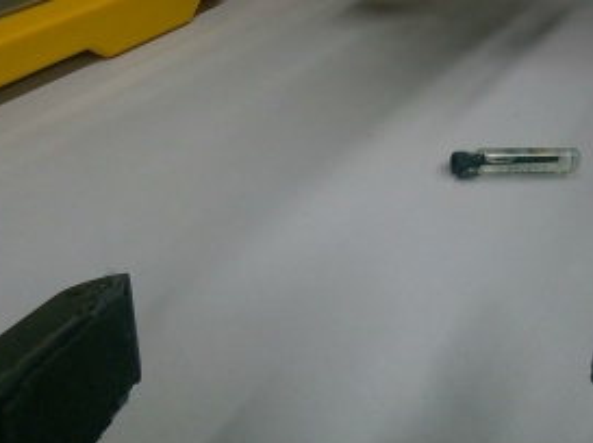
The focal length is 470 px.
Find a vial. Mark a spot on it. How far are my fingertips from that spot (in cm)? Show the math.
Where the fingertips would meet: at (364, 291), depth: about 11.4 cm
Vial: at (491, 161), depth: about 18.3 cm
Forward = object depth - fingertip depth = 18.3 - 11.4 = 6.9 cm
Right of the fingertips: about 5.6 cm
Down from the fingertips: about -4.6 cm
Total distance = sqrt(forward^2 + right^2 + down^2) = sqrt(6.9^2 + 5.6^2 + (-4.6)^2) = 10.0 cm
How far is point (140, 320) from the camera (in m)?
0.140
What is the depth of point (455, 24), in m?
0.261
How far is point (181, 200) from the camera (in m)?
0.170
